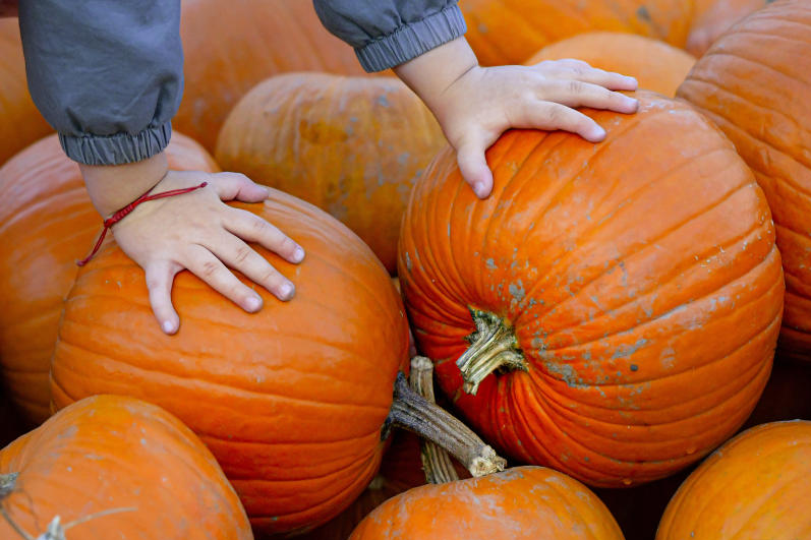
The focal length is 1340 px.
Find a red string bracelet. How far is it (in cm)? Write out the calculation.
Pixel: (129, 210)
Opposite edges: (75, 262), (206, 181)
Apparent size = √((206 − 75)² + (262 − 181)²) = 154 px
True size ≈ 8.8 cm
Distance from the camera = focal length × true size ÷ apparent size = 1340 × 8.8 ÷ 154 = 76.6 cm
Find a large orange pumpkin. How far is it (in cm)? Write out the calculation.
Pixel: (600, 293)
Opposite edges: (399, 268), (777, 314)
Apparent size = √((777 − 399)² + (314 − 268)²) = 381 px
True size ≈ 21.4 cm
Distance from the camera = focal length × true size ÷ apparent size = 1340 × 21.4 ÷ 381 = 75.3 cm
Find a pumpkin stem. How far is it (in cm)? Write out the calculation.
Pixel: (427, 447)
Opposite edges: (418, 355), (441, 483)
Apparent size = √((441 − 418)² + (483 − 355)²) = 130 px
True size ≈ 7.9 cm
Distance from the camera = focal length × true size ÷ apparent size = 1340 × 7.9 ÷ 130 = 81.4 cm
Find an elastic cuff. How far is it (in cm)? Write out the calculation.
Pixel: (116, 145)
Opposite edges: (64, 152), (169, 140)
Apparent size = √((169 − 64)² + (152 − 140)²) = 106 px
True size ≈ 5.9 cm
Distance from the camera = focal length × true size ÷ apparent size = 1340 × 5.9 ÷ 106 = 74.6 cm
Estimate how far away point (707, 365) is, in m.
0.746
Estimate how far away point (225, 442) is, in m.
0.740
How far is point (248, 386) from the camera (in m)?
0.734
